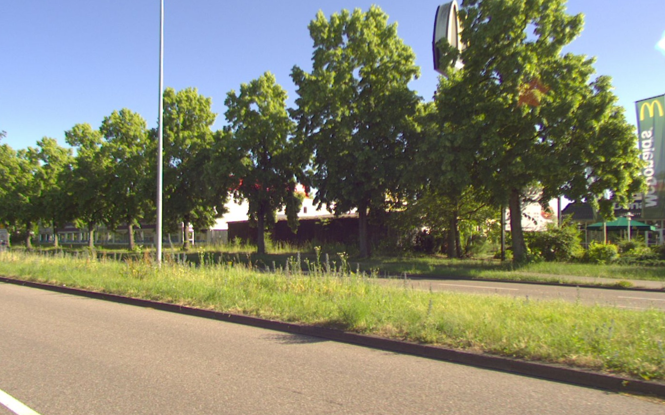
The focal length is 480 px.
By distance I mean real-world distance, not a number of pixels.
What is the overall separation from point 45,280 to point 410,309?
36.5ft

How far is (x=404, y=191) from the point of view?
26138mm

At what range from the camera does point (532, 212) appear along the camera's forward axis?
3164 cm

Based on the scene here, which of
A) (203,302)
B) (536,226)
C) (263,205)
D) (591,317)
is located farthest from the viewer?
(263,205)

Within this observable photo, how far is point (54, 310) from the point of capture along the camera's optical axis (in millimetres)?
9773

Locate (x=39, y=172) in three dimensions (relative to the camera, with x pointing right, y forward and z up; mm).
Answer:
(-38603, 60365, 4459)

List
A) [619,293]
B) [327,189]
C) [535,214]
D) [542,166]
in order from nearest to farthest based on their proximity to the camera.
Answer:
1. [619,293]
2. [542,166]
3. [535,214]
4. [327,189]

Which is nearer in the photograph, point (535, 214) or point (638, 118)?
point (638, 118)

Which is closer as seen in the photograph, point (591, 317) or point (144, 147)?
point (591, 317)

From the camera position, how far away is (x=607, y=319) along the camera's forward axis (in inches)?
284

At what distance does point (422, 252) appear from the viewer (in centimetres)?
3860

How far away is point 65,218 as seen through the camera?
53.1 m

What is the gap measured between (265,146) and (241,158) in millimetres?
4178

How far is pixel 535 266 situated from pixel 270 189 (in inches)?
715

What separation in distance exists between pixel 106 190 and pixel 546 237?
4386cm

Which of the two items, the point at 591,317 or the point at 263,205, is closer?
the point at 591,317

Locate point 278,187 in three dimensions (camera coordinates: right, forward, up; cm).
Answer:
(-402, 3529, 141)

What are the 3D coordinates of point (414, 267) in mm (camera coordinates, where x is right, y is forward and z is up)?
(4789, 28405, -3482)

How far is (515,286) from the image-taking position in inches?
815

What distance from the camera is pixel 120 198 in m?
47.4

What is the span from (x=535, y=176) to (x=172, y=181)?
3031 centimetres

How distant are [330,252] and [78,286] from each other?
28.7 meters

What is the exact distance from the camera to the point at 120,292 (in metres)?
10.7
